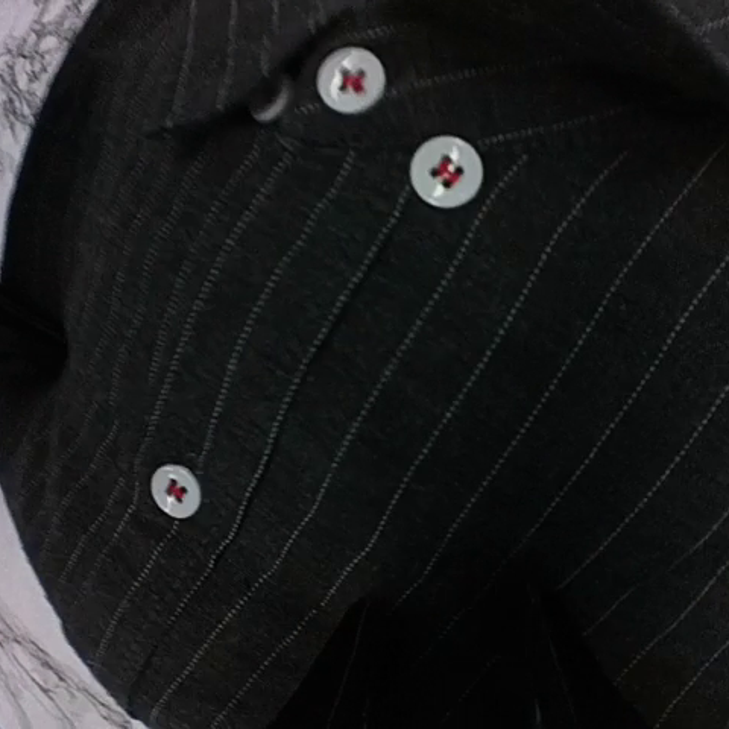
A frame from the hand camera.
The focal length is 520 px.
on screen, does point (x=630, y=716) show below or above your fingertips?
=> below
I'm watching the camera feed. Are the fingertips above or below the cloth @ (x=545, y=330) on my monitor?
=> below
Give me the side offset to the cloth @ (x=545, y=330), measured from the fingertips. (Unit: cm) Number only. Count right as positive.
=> 1.9
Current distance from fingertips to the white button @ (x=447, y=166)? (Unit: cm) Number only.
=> 9.1
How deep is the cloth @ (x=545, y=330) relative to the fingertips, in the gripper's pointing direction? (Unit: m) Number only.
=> 0.029
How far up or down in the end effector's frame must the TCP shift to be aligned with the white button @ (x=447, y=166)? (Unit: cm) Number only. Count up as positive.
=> 7.9
